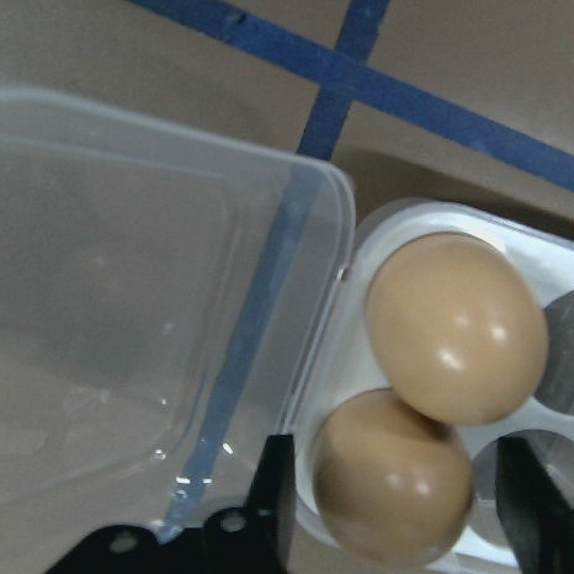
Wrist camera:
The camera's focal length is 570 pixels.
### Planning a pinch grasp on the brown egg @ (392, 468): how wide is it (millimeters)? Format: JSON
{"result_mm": 42}

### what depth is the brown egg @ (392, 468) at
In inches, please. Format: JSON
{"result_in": 5.2}

